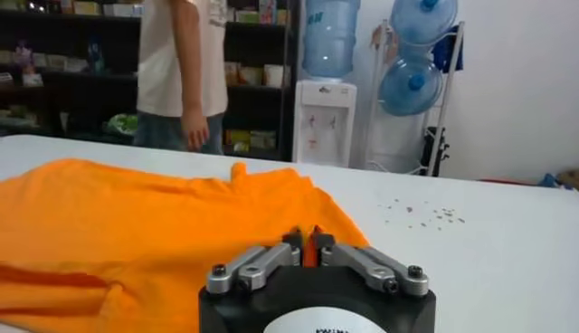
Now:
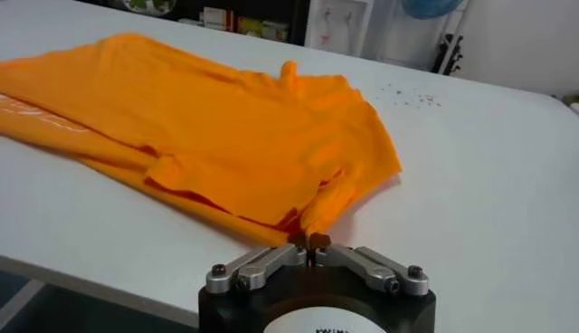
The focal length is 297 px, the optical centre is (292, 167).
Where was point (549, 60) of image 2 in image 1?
[532, 142]
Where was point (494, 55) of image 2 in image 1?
[478, 142]
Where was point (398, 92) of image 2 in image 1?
[409, 210]
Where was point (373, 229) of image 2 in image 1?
out of view
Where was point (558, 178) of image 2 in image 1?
out of view
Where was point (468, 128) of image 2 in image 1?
[512, 253]
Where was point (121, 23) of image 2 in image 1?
[91, 155]
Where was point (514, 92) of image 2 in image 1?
[537, 191]
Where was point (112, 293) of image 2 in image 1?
out of view
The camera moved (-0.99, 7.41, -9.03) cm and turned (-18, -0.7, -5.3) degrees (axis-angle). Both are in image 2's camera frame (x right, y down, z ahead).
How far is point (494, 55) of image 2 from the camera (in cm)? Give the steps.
Same point in image 1: (478, 142)
Lens distortion: small
Corrected for the turn = (478, 142) rotated by (18, 0.7, 5.3) degrees = (503, 61)
Disparity in x = 503 - 494 = 9 px, too small to triangulate
Depth: about 174.3 cm
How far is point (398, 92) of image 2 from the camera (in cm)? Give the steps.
Same point in image 1: (409, 210)
Lens distortion: small
Corrected for the turn = (409, 210) rotated by (18, 0.7, 5.3) degrees = (413, 127)
Disparity in y = 127 - 92 = 35 px
Pixels from centre = 127 - 167 = -40 px
Depth = (focal length * move down - pixels from centre * move ahead) / disparity = (297 * 7.41 - (-40) * (-9.03)) / 35 = (2200.77 - 361.2) / 35 = 1839.57 / 35 = 52.6 cm
